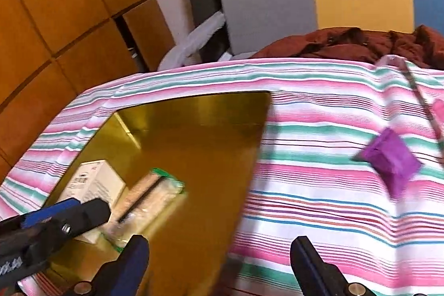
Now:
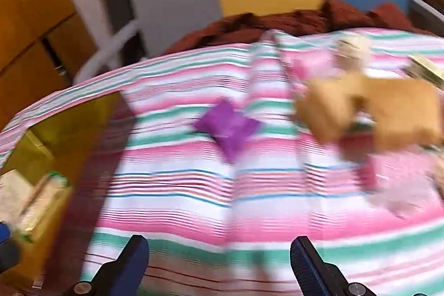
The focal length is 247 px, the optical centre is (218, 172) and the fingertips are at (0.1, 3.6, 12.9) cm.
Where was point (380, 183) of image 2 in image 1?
out of view
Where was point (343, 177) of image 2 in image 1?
out of view
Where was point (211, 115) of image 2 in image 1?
[385, 146]
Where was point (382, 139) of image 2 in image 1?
out of view
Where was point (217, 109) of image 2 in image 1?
[388, 140]
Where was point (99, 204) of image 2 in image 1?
[251, 227]
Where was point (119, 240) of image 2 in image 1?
[286, 278]
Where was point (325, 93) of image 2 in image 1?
out of view
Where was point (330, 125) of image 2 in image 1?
out of view
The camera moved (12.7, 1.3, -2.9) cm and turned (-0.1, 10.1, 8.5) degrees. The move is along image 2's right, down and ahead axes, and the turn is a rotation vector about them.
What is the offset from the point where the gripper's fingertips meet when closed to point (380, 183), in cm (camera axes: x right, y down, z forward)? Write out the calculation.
Match in image 1: out of view, so can't triangulate
Estimated depth ~ 17.2 cm
Right of the camera ~ 13.5 cm
Down from the camera ~ 0.9 cm
From the fingertips = (right, down, depth) - fingertips = (13.5, 0.9, 17.2) - (0.1, 3.6, 12.9) = (13.4, -2.7, 4.3) cm
Between the fingers? no
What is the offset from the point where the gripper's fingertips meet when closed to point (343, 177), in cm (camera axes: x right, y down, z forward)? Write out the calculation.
Match in image 1: out of view, so can't triangulate
Estimated depth ~ 20.1 cm
Right of the camera ~ 11.2 cm
Down from the camera ~ 0.4 cm
From the fingertips = (right, down, depth) - fingertips = (11.2, 0.4, 20.1) - (0.1, 3.6, 12.9) = (11.1, -3.2, 7.2) cm
Between the fingers? no
